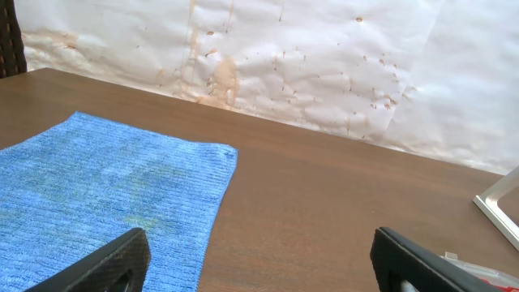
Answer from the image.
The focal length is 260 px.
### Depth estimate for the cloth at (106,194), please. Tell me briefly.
Estimated at 31.7 centimetres.

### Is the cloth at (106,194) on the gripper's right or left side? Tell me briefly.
Left, as far as I can tell.

